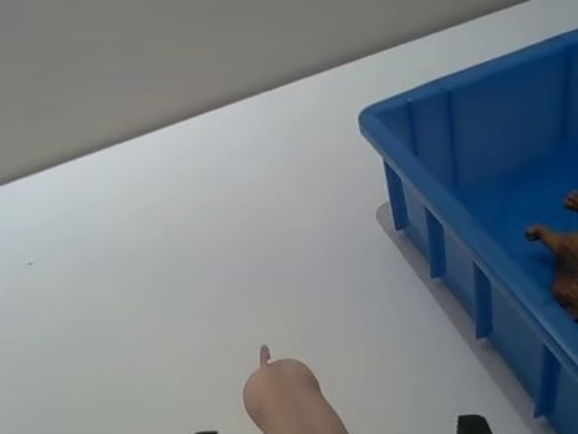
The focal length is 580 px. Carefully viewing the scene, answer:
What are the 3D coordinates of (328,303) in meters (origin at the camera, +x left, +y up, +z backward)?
(-0.021, -0.046, -0.302)

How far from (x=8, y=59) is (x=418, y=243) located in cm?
35.3

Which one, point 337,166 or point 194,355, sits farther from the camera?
point 337,166

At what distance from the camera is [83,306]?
1.122 ft

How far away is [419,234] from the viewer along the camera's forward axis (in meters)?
0.305

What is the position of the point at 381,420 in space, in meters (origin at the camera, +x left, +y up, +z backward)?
(-0.040, -0.087, -0.243)

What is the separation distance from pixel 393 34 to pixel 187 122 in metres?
0.206

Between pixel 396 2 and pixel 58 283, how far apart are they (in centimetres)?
36.8

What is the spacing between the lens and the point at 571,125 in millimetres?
336

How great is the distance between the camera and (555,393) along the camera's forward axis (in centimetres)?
20.4

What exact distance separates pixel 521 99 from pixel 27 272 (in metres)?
0.319

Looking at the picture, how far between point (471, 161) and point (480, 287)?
11.5 centimetres

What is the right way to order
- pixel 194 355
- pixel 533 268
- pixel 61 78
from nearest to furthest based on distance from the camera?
1. pixel 533 268
2. pixel 194 355
3. pixel 61 78

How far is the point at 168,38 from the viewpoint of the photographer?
19.21 inches

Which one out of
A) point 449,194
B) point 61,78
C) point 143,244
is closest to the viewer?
point 449,194

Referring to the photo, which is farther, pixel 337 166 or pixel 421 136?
pixel 337 166

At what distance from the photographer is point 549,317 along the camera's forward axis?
17.4cm

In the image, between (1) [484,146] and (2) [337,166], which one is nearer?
(1) [484,146]

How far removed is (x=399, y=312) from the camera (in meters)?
0.287

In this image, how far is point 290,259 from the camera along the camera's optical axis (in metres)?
0.336

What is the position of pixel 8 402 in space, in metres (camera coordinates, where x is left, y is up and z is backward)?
(0.144, -0.095, -0.295)

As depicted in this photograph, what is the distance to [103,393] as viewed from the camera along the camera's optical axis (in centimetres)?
28.6

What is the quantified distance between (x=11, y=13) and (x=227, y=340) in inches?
12.46
